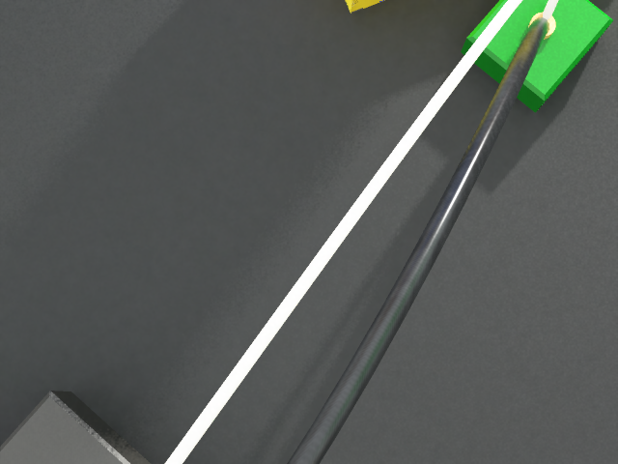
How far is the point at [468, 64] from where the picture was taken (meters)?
0.401 m
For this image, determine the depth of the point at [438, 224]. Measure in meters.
0.376 m
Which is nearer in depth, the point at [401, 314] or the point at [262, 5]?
the point at [401, 314]
